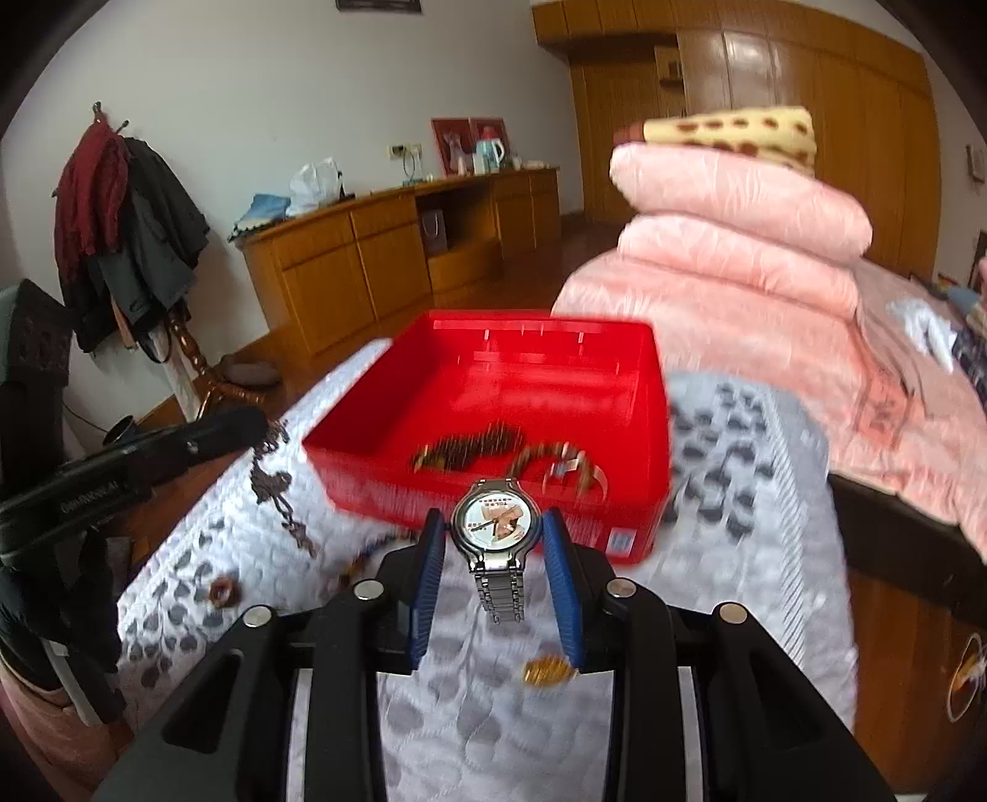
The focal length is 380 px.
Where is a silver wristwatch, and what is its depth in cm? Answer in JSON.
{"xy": [495, 527], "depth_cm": 11.7}
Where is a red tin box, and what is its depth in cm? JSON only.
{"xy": [584, 382], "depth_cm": 38.7}
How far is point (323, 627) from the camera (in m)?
0.06
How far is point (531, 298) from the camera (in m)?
1.87
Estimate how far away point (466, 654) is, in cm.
18.9
